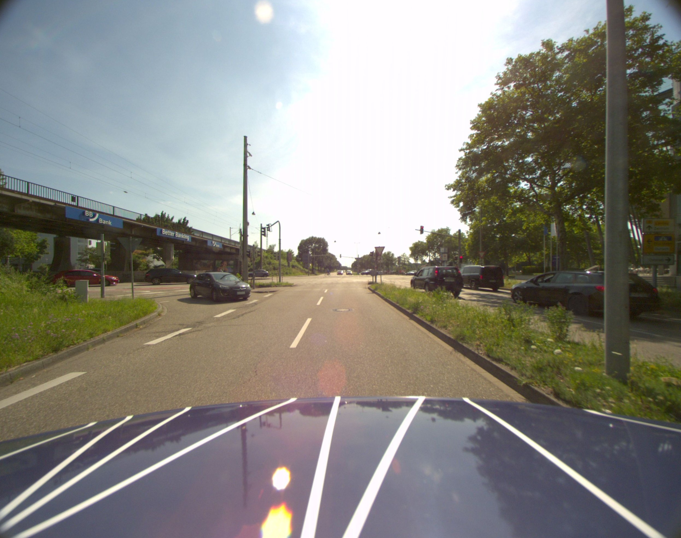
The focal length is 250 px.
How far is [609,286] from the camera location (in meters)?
2.73

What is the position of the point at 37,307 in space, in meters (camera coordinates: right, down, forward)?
(-9.98, 1.26, 8.05)

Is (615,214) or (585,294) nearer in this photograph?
(615,214)

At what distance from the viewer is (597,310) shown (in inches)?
302

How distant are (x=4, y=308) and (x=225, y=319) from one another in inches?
245

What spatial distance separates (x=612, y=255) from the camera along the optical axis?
2.69 metres

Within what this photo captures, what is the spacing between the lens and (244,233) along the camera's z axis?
2115 cm

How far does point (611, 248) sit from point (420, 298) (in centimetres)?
794

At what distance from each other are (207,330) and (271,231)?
21.2 m

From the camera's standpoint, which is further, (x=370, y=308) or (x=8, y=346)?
(x=370, y=308)

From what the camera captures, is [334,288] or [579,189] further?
[334,288]

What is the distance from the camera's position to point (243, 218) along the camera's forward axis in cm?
2121

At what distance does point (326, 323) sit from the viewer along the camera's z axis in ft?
24.9

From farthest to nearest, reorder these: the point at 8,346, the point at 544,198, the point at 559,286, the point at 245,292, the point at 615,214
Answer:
the point at 544,198 → the point at 245,292 → the point at 559,286 → the point at 8,346 → the point at 615,214

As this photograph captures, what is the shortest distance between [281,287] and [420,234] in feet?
48.9

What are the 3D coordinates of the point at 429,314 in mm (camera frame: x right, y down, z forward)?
(2584, 1329, 7315)

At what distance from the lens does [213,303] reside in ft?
39.7

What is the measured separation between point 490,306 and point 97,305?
53.1 ft

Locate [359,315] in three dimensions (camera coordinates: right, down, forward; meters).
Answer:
(0.62, 1.62, 8.69)

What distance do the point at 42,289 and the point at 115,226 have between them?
13.6 m

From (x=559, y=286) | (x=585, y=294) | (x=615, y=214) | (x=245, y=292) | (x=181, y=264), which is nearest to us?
(x=615, y=214)

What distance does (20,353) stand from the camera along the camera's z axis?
4.18 meters

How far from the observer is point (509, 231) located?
1747 inches
